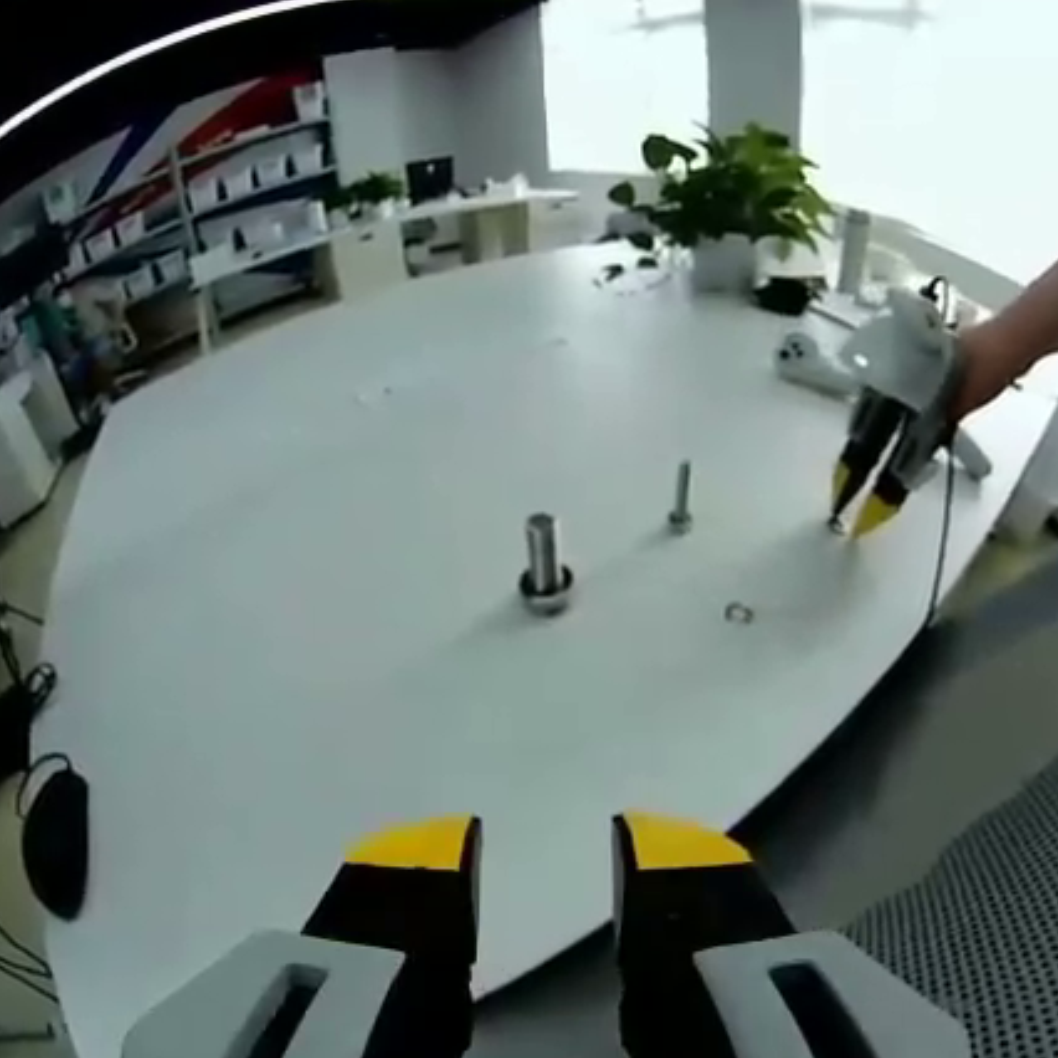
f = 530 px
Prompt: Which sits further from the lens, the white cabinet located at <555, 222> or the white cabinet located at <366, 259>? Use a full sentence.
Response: Out of the white cabinet located at <366, 259> and the white cabinet located at <555, 222>, the one further from the camera is the white cabinet located at <555, 222>.

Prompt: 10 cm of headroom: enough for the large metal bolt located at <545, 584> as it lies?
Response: yes

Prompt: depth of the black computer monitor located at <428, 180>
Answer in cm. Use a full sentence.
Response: Measured from the camera, the black computer monitor located at <428, 180> is 281.2 cm away.

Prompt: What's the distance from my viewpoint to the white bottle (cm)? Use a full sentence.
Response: Along the camera's viewing axis, the white bottle is 80.4 cm out.

